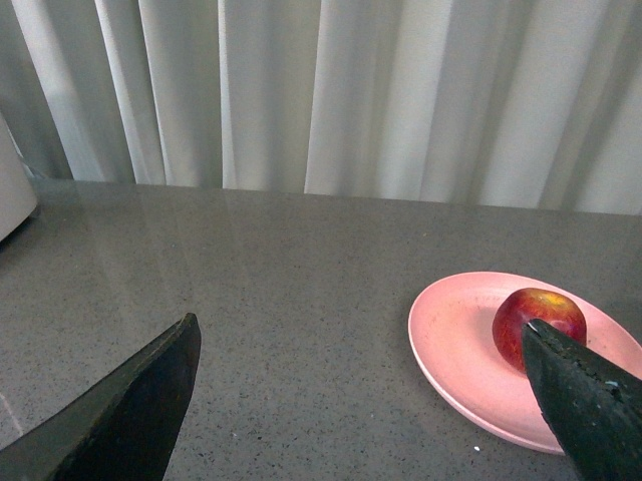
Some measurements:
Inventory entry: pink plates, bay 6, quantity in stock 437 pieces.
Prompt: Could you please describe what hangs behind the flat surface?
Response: A pale grey curtain with vertical folds hangs behind it.

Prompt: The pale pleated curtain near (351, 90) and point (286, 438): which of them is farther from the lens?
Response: The more distant is the pale pleated curtain near (351, 90).

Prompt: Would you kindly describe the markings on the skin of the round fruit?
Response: The fruit's skin is mostly deep red with yellowish patches.

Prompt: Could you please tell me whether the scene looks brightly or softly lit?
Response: The scene looks softly lit, with fairly muted light overall.

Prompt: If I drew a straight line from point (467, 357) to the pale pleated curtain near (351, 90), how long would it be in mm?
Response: ~437 millimeters

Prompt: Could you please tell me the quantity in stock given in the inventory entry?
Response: The inventory entry gives a quantity in stock of 437 pieces.

